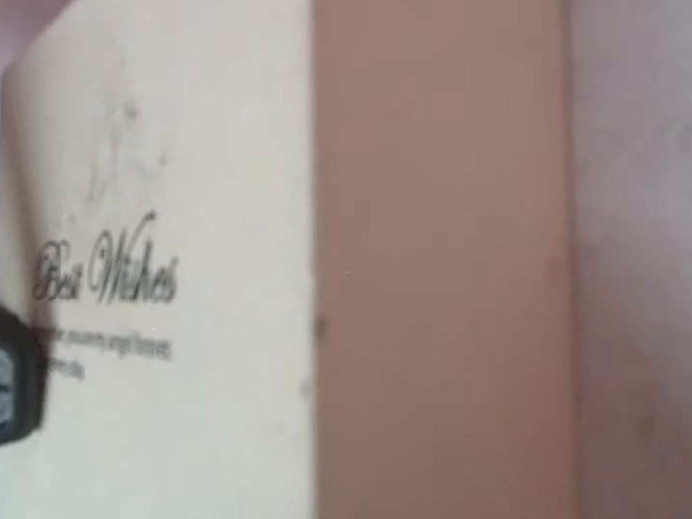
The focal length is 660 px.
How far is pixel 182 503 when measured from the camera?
2.51 inches

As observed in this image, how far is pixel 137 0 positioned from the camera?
7.6 cm

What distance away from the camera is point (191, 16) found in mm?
66

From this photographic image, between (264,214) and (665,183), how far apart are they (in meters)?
0.04

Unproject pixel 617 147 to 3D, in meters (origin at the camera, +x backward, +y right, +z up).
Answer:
(-0.068, 0.024, 0.010)

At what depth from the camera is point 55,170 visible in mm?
93

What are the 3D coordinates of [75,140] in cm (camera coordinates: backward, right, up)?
(-8.8, -3.9, 1.6)

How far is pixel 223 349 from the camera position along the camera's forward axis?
0.06 metres

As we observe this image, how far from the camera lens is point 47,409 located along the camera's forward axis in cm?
9.0

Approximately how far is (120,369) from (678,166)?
6.0 centimetres

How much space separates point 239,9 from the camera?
2.38 inches

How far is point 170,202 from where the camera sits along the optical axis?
0.07m

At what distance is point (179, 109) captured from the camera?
6.8 centimetres

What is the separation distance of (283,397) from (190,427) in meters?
0.01

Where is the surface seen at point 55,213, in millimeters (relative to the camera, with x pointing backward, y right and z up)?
(-92, -44, 7)
